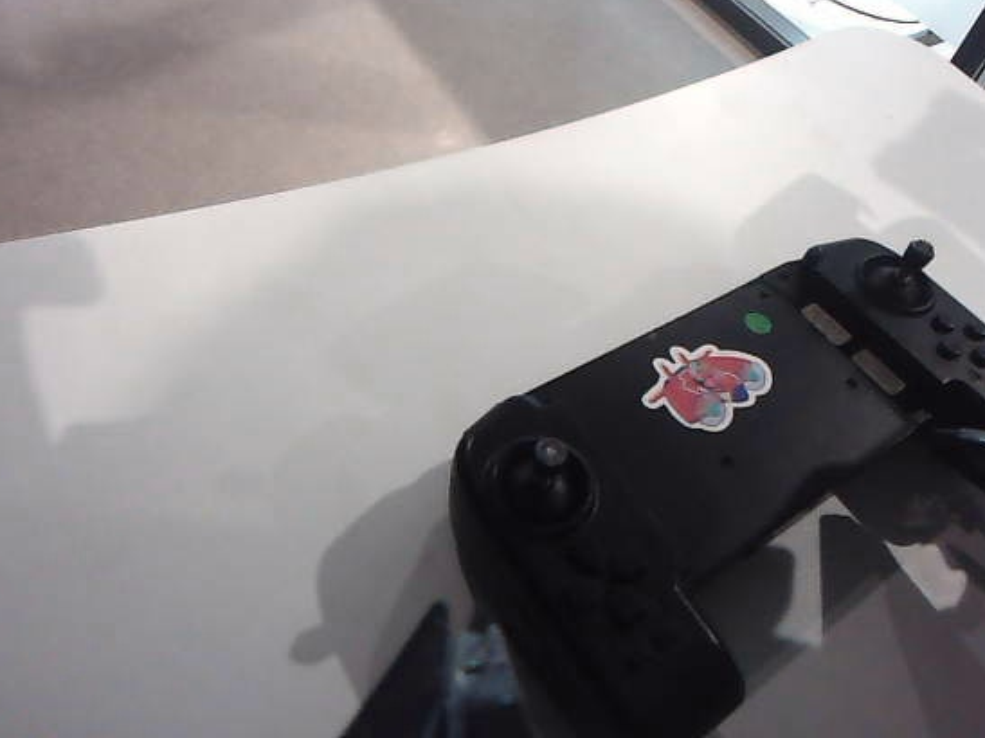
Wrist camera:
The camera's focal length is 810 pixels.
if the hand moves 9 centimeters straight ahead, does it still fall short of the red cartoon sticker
Yes

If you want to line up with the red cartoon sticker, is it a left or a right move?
Right

